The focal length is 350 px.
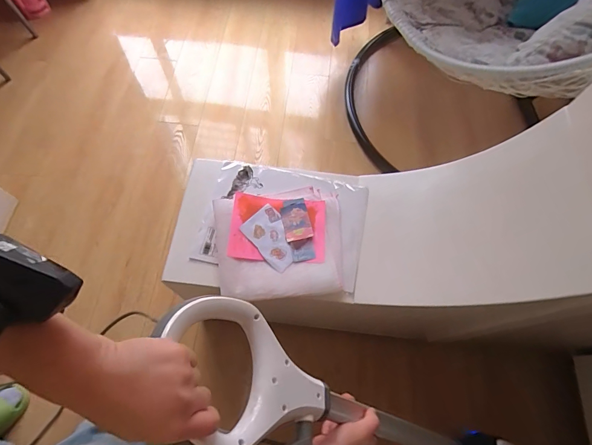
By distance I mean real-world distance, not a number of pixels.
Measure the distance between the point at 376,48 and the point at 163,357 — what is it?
5.363 ft

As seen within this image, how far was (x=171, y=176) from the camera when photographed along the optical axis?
52.08 inches

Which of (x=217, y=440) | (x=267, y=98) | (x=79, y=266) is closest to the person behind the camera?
(x=217, y=440)

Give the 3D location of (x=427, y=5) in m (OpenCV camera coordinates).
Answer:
(0.348, -0.573, 0.922)

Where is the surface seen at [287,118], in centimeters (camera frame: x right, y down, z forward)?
(-3.3, -41.5, 140.1)

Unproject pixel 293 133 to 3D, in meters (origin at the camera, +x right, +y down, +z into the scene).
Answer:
(-0.011, -0.349, 1.380)

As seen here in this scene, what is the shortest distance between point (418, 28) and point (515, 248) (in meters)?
0.585

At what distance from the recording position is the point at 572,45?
0.633 metres

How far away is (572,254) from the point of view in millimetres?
594

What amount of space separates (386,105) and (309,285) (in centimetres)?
120.4

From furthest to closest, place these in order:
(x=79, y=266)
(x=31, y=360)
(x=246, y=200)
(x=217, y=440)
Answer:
(x=79, y=266) → (x=246, y=200) → (x=217, y=440) → (x=31, y=360)

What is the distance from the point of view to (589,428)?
2.975 feet

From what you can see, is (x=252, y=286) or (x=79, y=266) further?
(x=79, y=266)

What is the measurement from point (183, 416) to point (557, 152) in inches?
27.07

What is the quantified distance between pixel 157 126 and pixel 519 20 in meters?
1.258

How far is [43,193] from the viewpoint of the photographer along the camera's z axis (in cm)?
121.8

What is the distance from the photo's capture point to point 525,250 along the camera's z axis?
2.134ft

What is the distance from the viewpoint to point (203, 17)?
167.2 cm

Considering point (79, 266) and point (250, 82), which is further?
point (250, 82)

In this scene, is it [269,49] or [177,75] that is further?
[269,49]

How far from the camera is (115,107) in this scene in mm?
1479

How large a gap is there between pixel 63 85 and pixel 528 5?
1.728 metres

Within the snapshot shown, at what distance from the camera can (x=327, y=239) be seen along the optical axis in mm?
768
